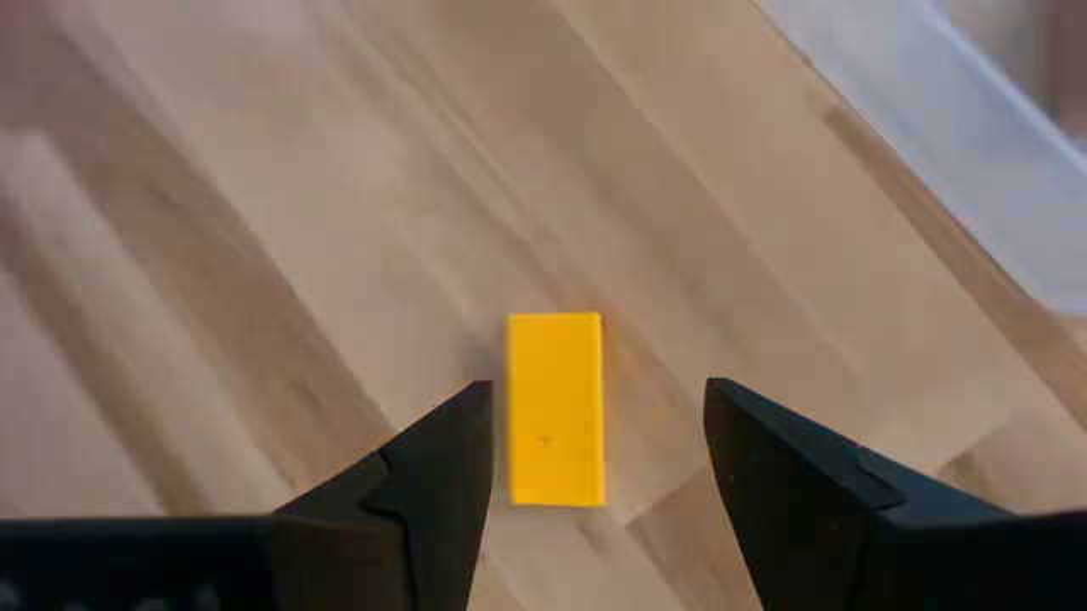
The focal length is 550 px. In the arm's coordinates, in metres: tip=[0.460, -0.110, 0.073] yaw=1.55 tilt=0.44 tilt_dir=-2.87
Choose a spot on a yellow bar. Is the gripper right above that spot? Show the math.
Yellow bar: at (556, 384)
Where the gripper would land: (616, 376)
Offset right in the picture ~ -0.018 m
Offset up in the picture ~ -0.001 m
Picture right, in the arm's axes = (cos(yaw), sin(yaw)) = (cos(1.55), sin(1.55)) = (0.021, 1.000)
Picture up, in the arm's axes = (-sin(yaw), cos(yaw)) = (-1.000, 0.021)
Move = offset right * picture right + offset up * picture up = -0.018 * (0.021, 1.000) + (-0.001) * (-1.000, 0.021) = (0.001, -0.018) m
Target = tip + move = (0.460, -0.110) + (0.001, -0.018) = (0.461, -0.128) m
Length of the move = sqrt(0.001**2 + (-0.018)**2) = 0.018 m
Lined up (within 0.02 m)? 0.018 < 0.02, so yes
